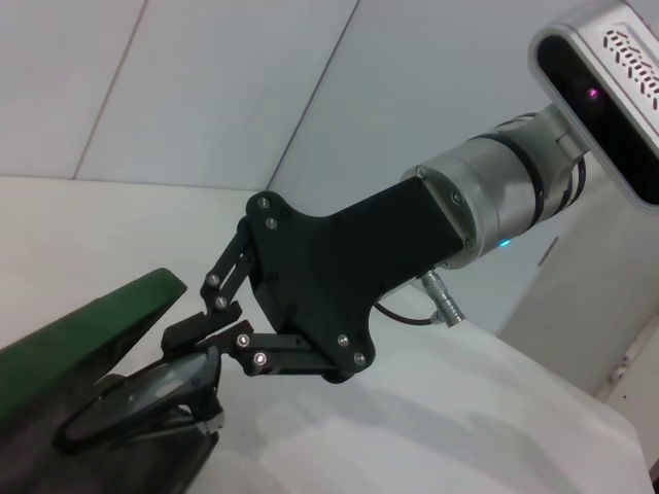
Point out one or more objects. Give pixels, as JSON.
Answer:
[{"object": "black glasses", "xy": [138, 398]}]

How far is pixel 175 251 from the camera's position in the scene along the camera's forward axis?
55.2 centimetres

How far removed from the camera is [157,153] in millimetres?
667

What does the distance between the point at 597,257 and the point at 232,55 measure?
4.309 ft

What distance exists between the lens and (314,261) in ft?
0.870

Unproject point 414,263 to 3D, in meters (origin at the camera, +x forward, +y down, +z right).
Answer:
(0.276, 0.006, 0.041)

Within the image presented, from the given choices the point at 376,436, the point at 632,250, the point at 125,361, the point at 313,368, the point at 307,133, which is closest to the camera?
the point at 313,368

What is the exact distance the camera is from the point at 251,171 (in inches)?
34.69

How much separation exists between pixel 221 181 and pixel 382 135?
23.4 centimetres

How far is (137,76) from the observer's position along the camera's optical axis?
577 millimetres

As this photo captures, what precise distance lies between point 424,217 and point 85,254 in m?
0.280

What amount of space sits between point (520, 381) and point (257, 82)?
0.465m

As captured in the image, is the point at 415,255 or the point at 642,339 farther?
the point at 642,339

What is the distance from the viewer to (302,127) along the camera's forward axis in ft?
3.033

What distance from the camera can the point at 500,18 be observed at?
810 millimetres

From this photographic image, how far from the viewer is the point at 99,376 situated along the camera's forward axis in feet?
0.949

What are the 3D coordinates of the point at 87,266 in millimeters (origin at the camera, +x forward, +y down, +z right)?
(445, 11, -166)

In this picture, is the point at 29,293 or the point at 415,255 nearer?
the point at 415,255
